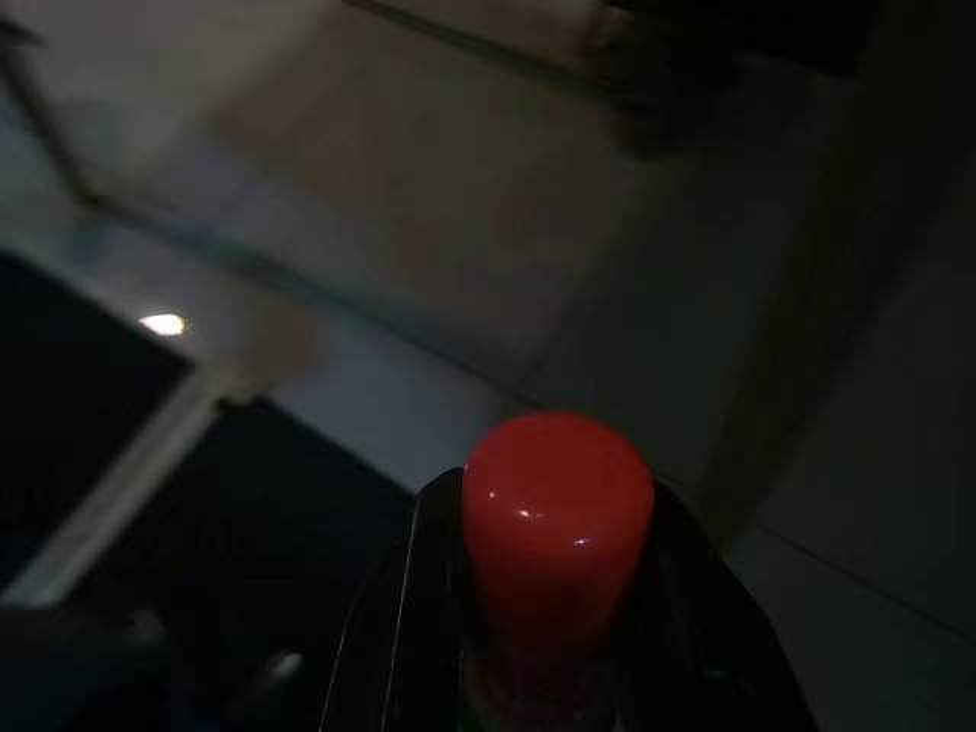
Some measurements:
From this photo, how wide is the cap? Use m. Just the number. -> 0.021
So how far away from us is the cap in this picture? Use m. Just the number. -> 0.069
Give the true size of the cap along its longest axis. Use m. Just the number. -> 0.033
